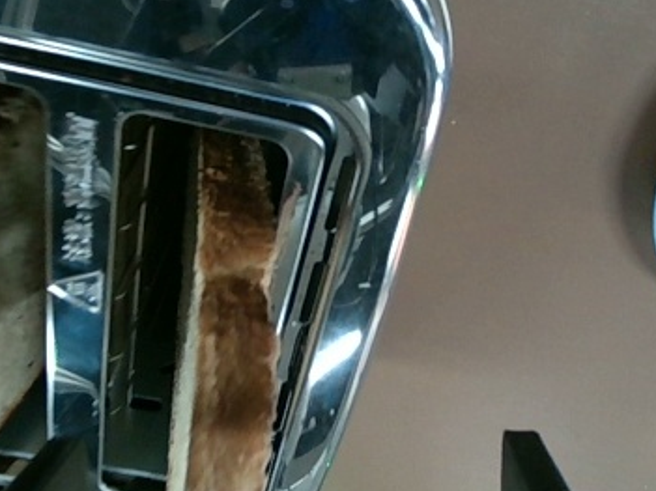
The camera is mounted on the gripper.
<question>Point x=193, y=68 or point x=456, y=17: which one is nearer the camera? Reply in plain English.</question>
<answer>Should be point x=193, y=68.</answer>
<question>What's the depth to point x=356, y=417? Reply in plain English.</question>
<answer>Roughly 495mm.</answer>
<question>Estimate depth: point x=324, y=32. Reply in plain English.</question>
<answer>That's 134mm.</answer>
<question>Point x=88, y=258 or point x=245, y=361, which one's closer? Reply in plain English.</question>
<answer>Point x=245, y=361, by the look of it.</answer>
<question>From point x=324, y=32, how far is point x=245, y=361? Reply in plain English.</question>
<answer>Around 66mm, point to point.</answer>
